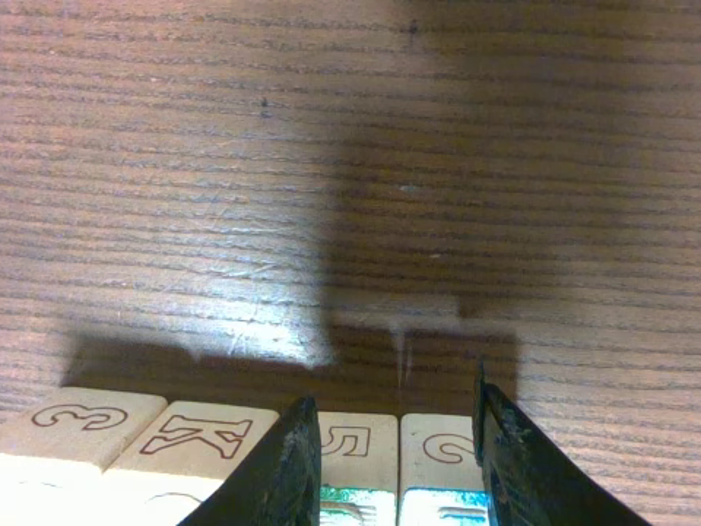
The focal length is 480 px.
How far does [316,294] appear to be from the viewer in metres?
0.120

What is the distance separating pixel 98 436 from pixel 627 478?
0.430 ft

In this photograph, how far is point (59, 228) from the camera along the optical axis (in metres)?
0.124

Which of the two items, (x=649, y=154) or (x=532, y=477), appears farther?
(x=649, y=154)

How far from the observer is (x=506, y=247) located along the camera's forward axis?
11.3 cm

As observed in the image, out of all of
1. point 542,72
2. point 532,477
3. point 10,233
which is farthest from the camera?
point 10,233

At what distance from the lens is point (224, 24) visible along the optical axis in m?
0.111

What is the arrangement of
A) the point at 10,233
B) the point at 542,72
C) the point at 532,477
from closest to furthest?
the point at 532,477 < the point at 542,72 < the point at 10,233

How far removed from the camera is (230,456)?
4.14 inches

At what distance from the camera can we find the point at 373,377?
0.122 m

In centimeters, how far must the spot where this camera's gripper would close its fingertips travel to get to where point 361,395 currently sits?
2.9

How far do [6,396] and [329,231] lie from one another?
3.90 inches

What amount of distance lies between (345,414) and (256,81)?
0.085 metres

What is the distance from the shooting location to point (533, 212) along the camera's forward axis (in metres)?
0.111

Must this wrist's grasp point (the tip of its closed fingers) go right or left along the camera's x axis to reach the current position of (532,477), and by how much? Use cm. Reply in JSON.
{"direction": "right", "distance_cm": 1.7}

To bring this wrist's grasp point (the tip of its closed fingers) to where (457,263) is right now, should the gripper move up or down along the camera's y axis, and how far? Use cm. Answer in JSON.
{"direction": "up", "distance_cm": 3.4}

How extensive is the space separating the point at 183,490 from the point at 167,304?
0.150 feet

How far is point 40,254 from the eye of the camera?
0.126 meters

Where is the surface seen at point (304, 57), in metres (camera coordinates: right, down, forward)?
(-0.010, -0.048, 0.110)

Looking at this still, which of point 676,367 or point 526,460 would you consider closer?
point 526,460

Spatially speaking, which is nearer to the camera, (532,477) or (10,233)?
(532,477)

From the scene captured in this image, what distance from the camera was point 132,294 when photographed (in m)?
0.125

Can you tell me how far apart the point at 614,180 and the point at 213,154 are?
0.314 ft

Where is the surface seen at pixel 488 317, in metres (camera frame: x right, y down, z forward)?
(0.035, 0.014, 0.116)

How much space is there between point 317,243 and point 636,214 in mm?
77

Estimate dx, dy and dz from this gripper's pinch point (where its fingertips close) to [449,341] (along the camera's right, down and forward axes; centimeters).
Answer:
(1.8, -1.5, 2.4)

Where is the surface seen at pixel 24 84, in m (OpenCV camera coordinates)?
(-0.078, -0.043, 0.119)
